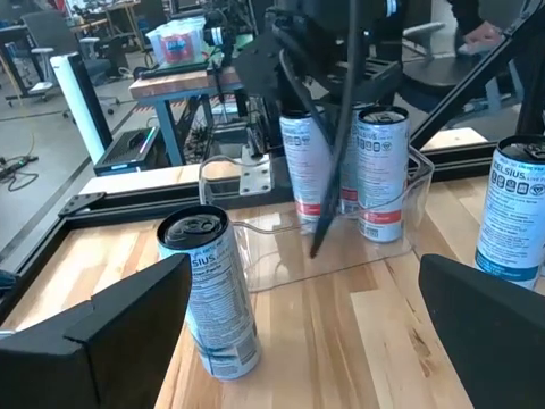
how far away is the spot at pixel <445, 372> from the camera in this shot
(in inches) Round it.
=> ~12 inches
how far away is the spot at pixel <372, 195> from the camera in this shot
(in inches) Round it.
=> ~17 inches
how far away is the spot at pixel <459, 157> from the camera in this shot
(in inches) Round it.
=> ~24 inches
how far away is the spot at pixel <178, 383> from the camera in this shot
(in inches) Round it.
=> ~13 inches
